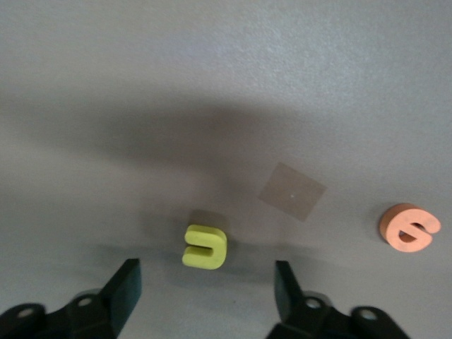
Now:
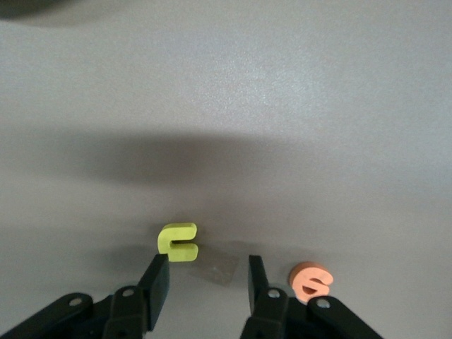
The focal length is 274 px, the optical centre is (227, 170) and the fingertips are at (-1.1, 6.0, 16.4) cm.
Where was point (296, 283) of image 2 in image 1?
[392, 226]
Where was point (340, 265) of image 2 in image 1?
[448, 213]
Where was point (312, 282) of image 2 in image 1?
[413, 228]
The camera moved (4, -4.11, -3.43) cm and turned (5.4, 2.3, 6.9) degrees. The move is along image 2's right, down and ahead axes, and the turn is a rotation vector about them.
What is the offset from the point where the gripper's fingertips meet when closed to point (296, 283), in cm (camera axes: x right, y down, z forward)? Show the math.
Same point in image 1: (392, 226)
Lens distortion: small
Without the rotation = (392, 226) rotated by (-5.4, -2.3, -6.9) degrees = (388, 232)
Disparity in x = 388 - 296 = 92 px
Pixels from centre = 388 - 227 = 161 px
Depth = (focal length * move right - pixels from centre * move ahead) / disparity = (274 * 4 - 161 * (-3.43)) / 92 = (1096 - (-552.23)) / 92 = 1648.23 / 92 = 17.9 cm
Right of the camera = (x - centre x) * depth / focal length = (296 - 227) * 17.9 / 274 = 4.5 cm
Down from the camera = (y - centre y) * depth / focal length = (283 - 170) * 17.9 / 274 = 7.4 cm
From the fingertips = (right, down, depth) - fingertips = (4.5, 7.4, 17.9) - (-1.1, 6.0, 16.4) = (5.6, 1.4, 1.5) cm
Between the fingers? no
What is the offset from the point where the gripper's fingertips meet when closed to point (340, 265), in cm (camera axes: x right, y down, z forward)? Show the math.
Same point in image 1: (448, 213)
Lens distortion: small
Without the rotation = (448, 213) rotated by (-5.4, -2.3, -6.9) degrees = (438, 212)
Disparity in x = 438 - 340 = 98 px
Pixels from centre = 438 - 227 = 211 px
Depth = (focal length * move right - pixels from centre * move ahead) / disparity = (274 * 4 - 211 * (-3.43)) / 98 = (1096 - (-723.73)) / 98 = 1819.73 / 98 = 18.6 cm
Right of the camera = (x - centre x) * depth / focal length = (340 - 227) * 18.6 / 274 = 7.7 cm
Down from the camera = (y - centre y) * depth / focal length = (265 - 170) * 18.6 / 274 = 6.4 cm
From the fingertips = (right, down, depth) - fingertips = (7.7, 6.4, 18.6) - (-1.1, 6.0, 16.4) = (8.8, 0.4, 2.2) cm
Between the fingers? no
